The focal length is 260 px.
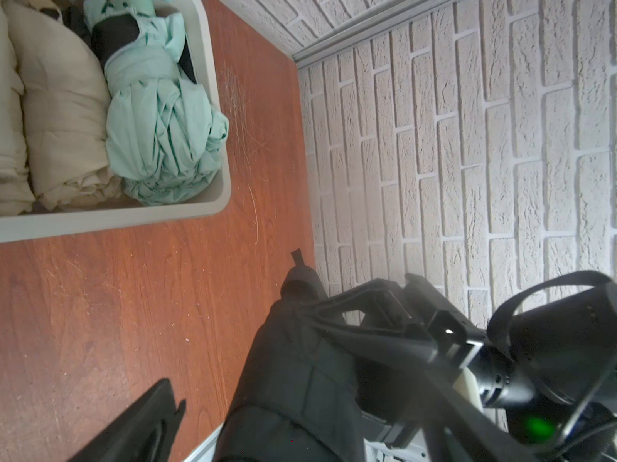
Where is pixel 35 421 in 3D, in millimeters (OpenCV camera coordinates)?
(-269, 176, 240)

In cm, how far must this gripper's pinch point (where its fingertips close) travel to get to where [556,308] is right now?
18.5

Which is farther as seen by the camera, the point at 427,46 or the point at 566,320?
the point at 427,46

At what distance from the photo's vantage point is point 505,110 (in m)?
0.55

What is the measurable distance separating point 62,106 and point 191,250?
235 mm

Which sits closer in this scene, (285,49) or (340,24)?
(340,24)

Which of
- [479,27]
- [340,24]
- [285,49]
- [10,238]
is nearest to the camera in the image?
[10,238]

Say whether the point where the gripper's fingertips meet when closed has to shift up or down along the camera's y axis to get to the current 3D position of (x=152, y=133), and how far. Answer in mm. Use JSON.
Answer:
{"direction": "up", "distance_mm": 130}

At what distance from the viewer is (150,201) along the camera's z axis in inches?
9.88

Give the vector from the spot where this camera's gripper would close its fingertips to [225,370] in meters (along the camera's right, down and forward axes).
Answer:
(-0.143, 0.176, 0.349)

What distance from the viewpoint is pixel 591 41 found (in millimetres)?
484

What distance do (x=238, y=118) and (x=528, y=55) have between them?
578mm

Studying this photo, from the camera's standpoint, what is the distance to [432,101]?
62.0 cm

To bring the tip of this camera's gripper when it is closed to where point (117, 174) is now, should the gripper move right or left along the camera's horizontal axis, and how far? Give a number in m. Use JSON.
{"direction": "left", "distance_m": 0.165}

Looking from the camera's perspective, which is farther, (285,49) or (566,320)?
(285,49)

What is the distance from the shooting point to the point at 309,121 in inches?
31.09

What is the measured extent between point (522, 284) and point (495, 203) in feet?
0.57

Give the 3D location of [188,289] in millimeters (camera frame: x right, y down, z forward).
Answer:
(-186, 85, 393)

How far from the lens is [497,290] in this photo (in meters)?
0.59

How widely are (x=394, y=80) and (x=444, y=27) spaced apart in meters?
0.13

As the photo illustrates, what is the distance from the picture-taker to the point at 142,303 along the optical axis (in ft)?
1.09

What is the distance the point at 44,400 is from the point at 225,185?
0.27 meters

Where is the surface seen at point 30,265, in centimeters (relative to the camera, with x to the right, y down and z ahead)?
(-27.5, 3.2, 24.6)

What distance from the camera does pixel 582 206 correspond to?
0.51m

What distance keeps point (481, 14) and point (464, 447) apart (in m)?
0.75

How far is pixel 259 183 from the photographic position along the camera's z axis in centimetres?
55.3

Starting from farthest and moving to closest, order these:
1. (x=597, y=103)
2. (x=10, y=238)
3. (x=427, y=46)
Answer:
(x=427, y=46), (x=597, y=103), (x=10, y=238)
